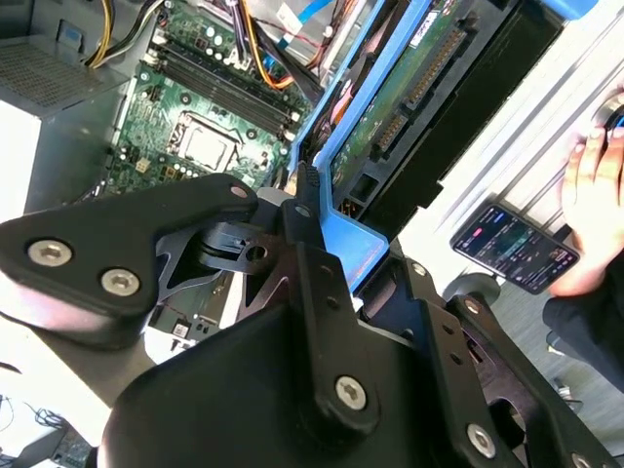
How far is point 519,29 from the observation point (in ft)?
0.327

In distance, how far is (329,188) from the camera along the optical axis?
0.462 feet

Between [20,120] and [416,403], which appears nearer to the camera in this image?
[416,403]

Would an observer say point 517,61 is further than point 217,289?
No

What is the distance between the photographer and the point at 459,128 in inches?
4.50

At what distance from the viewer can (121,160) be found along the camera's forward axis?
43.0 centimetres

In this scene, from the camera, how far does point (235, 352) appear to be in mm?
69

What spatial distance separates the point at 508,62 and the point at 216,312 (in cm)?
37.2

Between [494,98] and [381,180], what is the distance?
1.59 inches

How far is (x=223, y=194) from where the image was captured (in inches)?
4.12

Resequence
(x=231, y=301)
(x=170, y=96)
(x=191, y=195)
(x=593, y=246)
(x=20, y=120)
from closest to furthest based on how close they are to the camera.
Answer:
(x=191, y=195) → (x=20, y=120) → (x=170, y=96) → (x=231, y=301) → (x=593, y=246)

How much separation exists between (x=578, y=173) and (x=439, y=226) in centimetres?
15.9

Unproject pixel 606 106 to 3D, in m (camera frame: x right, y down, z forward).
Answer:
(0.313, -0.132, 0.404)

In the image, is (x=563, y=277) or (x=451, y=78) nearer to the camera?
(x=451, y=78)

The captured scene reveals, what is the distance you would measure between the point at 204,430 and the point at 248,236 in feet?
0.188

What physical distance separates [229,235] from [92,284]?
43 mm

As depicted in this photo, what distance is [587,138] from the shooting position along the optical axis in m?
0.410

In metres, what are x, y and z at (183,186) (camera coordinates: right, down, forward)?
(-0.033, -0.011, 0.100)

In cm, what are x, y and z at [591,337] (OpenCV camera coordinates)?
(40.8, 15.6, 55.6)

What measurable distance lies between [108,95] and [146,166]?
0.089m

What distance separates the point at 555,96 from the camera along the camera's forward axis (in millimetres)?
402

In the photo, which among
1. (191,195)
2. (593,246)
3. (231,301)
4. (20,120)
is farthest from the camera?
(593,246)

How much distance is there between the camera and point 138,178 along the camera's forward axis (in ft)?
1.445
